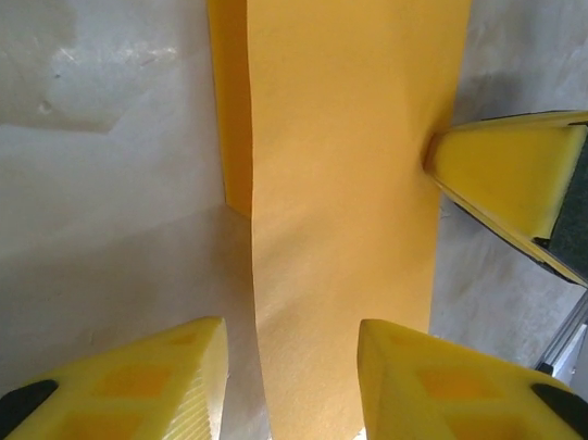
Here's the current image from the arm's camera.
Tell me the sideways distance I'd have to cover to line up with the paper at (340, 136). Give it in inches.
Right: 0.5 inches
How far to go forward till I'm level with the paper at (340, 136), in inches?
Approximately 1.5 inches
